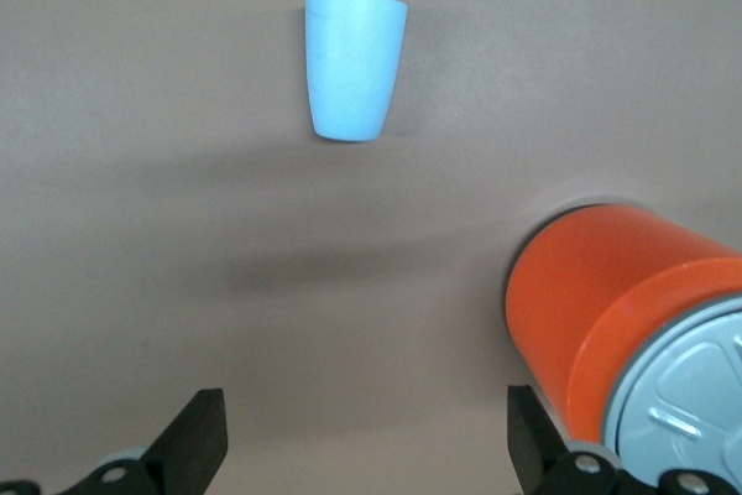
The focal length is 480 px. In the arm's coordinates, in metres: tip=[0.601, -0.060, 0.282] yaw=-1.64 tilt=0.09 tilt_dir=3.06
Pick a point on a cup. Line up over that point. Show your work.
Cup: at (354, 62)
Going straight down, the gripper lands at: (384, 219)
Error right in the image ≈ -0.018 m
Error up in the image ≈ 0.133 m
Image right, in the arm's axes = (cos(yaw), sin(yaw)) = (cos(-1.64), sin(-1.64)) = (-0.069, -0.998)
Image up, in the arm's axes = (-sin(yaw), cos(yaw)) = (0.998, -0.069)
Move = error right × image right + error up × image up = -0.018 × (-0.069, -0.998) + 0.133 × (0.998, -0.069) = (0.134, 0.009) m
Target = tip + move = (0.601, -0.060) + (0.134, 0.009) = (0.735, -0.051) m
Distance to move = √(0.134² + 0.009²) = 0.134 m
Lined up before the move (within 0.02 m)? 0.134 ≥ 0.02, so no
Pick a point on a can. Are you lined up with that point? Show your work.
Can: at (632, 329)
Going straight down, the gripper lands at: (384, 219)
Error right in the image ≈ 0.146 m
Error up in the image ≈ -0.029 m
Image right, in the arm's axes = (cos(yaw), sin(yaw)) = (cos(-1.64), sin(-1.64)) = (-0.069, -0.998)
Image up, in the arm's axes = (-sin(yaw), cos(yaw)) = (0.998, -0.069)
Move = error right × image right + error up × image up = 0.146 × (-0.069, -0.998) + (-0.029) × (0.998, -0.069) = (-0.039, -0.144) m
Target = tip + move = (0.601, -0.060) + (-0.039, -0.144) = (0.562, -0.204) m
Distance to move = √((-0.039)² + (-0.144)²) = 0.149 m
Lined up (within 0.02 m)? 0.149 ≥ 0.02, so no
